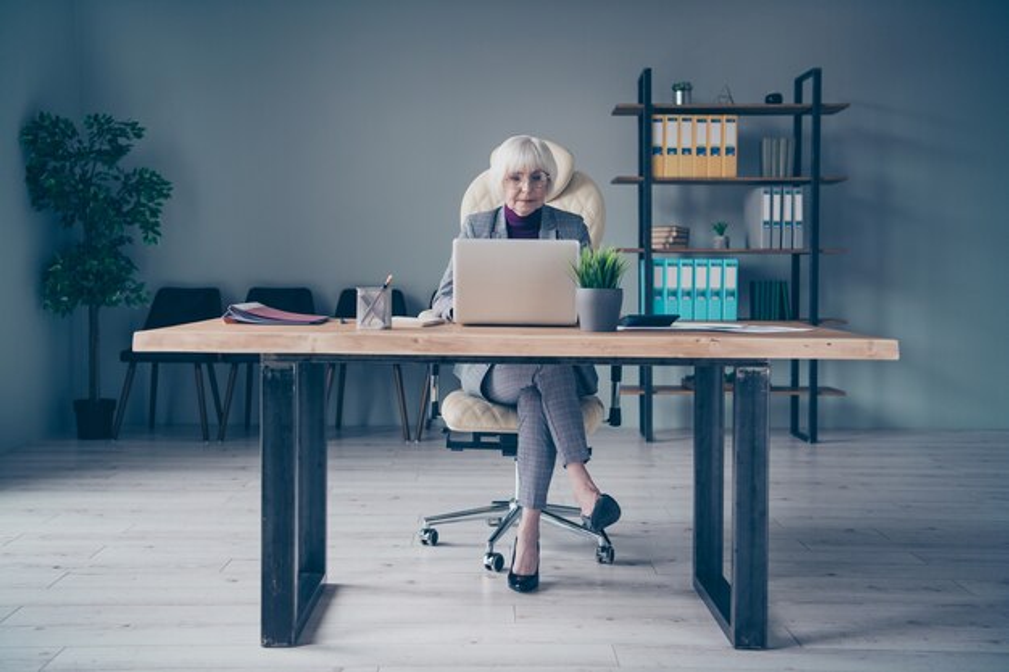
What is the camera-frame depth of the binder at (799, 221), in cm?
493.4
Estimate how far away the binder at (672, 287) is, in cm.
486.3
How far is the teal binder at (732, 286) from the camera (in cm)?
487.5
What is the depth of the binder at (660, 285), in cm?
486.7
